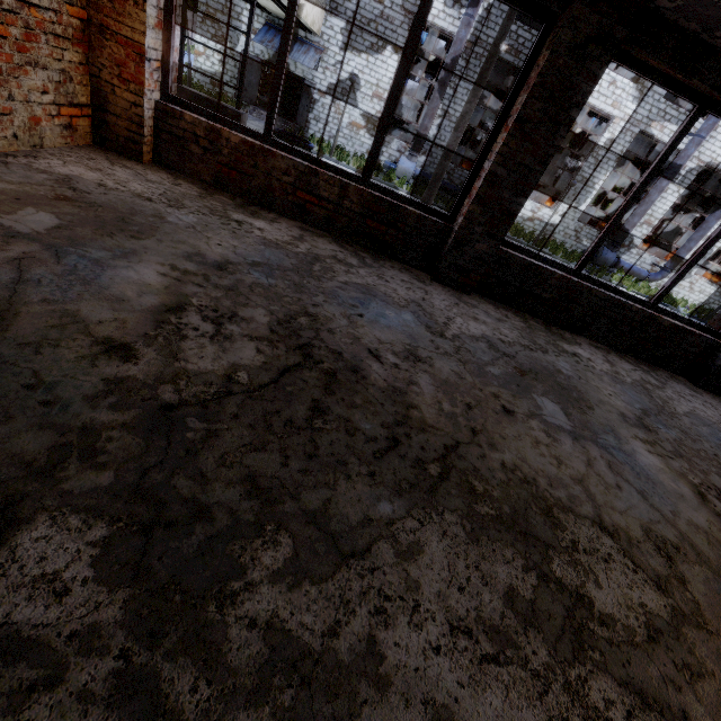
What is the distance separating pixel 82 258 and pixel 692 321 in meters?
7.41

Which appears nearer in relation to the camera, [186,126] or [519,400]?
[519,400]

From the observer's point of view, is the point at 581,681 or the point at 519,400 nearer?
the point at 581,681

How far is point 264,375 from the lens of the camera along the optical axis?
228 centimetres

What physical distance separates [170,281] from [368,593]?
247 cm

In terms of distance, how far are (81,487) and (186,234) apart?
265 cm

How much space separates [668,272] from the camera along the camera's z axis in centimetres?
2255

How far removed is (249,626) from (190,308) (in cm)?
200

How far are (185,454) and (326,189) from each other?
3954 millimetres

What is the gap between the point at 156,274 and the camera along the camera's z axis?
2.71 meters

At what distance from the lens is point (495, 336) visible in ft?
13.8

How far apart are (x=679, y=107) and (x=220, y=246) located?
88.3ft

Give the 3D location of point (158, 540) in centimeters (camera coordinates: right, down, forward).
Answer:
(-77, 68, 137)

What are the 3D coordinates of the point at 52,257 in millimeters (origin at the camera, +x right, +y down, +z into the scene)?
(-2080, -696, 2434)

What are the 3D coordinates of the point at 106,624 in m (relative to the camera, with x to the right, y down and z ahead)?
(-0.80, 0.83, 1.14)

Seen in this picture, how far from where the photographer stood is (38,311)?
6.64ft

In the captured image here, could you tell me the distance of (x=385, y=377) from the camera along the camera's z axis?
275cm

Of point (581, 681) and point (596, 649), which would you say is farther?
point (596, 649)

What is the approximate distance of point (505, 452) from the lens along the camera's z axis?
2564mm

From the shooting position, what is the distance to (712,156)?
791 inches

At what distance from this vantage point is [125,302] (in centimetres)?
235

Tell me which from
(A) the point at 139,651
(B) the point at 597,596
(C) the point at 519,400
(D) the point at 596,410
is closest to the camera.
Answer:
(A) the point at 139,651

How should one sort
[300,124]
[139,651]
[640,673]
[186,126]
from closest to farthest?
1. [139,651]
2. [640,673]
3. [186,126]
4. [300,124]
